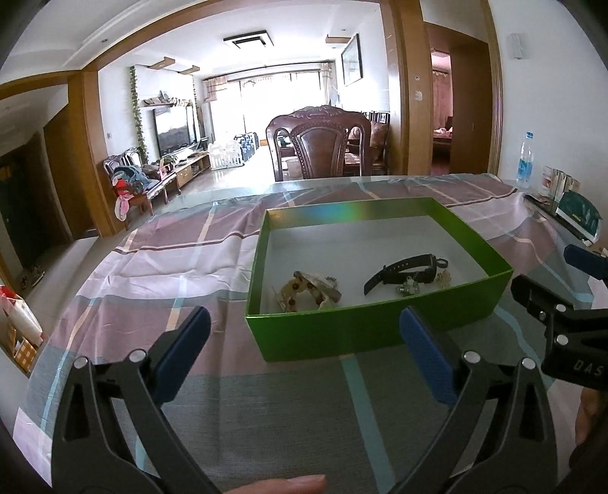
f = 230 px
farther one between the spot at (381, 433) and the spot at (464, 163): the spot at (464, 163)
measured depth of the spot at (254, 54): 358 centimeters
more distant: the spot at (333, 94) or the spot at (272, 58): the spot at (333, 94)
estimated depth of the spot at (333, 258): 34 centimeters
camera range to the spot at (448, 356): 6 centimeters
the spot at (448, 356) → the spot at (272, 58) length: 571 centimeters
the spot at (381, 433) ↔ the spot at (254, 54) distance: 539 centimeters
